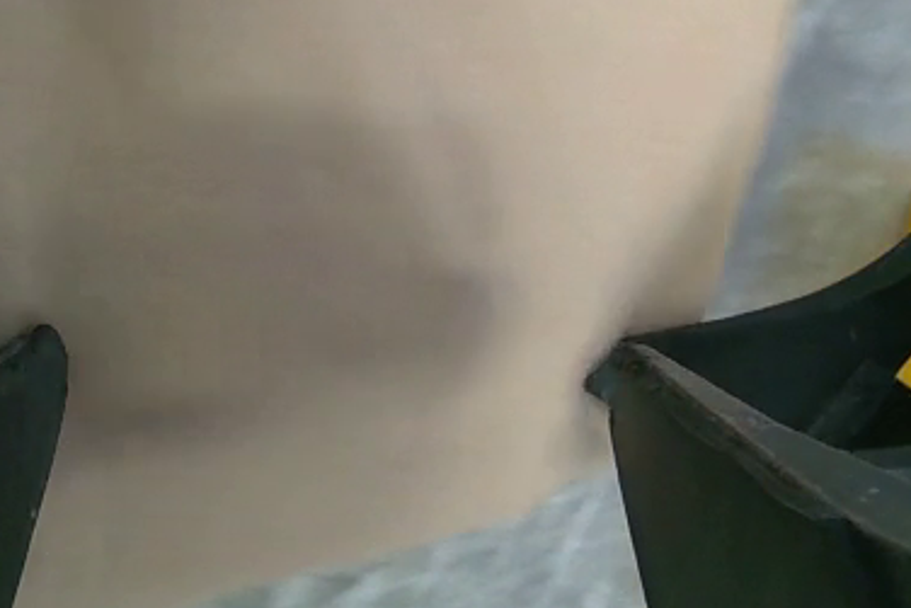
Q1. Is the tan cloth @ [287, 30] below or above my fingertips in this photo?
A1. above

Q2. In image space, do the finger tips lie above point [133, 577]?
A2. yes

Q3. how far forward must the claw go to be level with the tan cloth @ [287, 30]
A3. 2.1 inches

